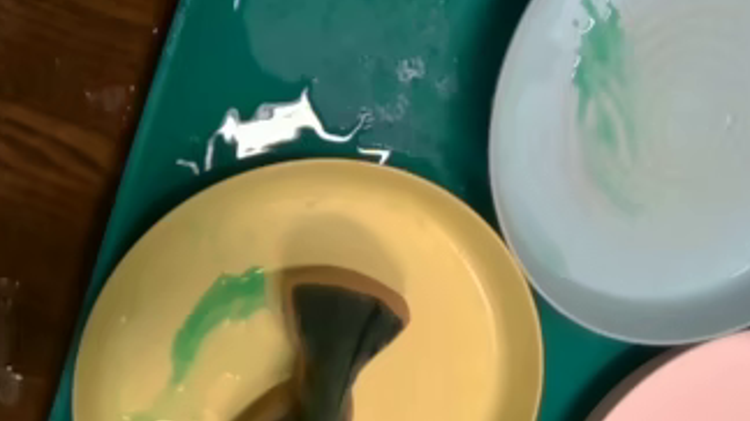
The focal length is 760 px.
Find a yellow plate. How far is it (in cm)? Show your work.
Pixel: (464, 403)
Edges: (75, 380), (540, 380)
Size in the image = 540 - 75 = 465 px
Actual size ≈ 18.7 cm
Distance = focal length * actual size / size in the image = 760 * 18.7 / 465 = 30.6 cm
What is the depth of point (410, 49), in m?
0.286
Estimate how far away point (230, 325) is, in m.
0.297
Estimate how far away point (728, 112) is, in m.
0.310
